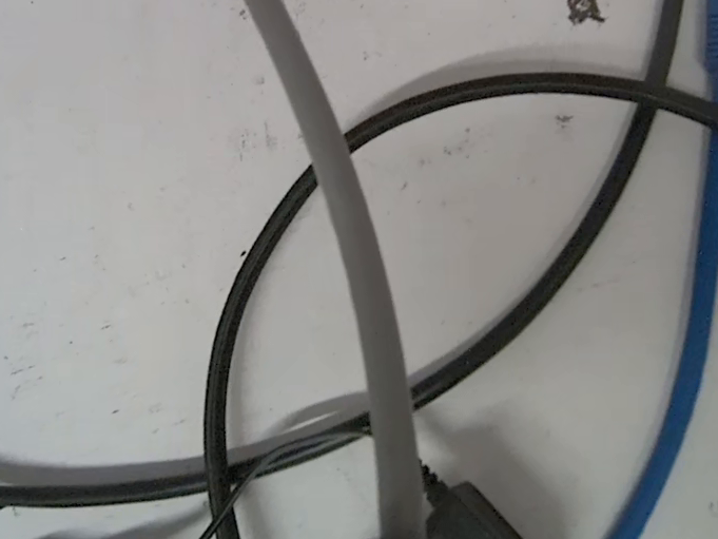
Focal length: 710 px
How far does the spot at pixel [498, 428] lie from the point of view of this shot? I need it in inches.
8.1 inches
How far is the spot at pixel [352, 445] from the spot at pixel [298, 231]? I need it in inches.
2.6 inches
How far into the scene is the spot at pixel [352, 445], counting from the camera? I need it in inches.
8.7 inches
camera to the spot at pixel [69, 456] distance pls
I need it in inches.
10.0 inches
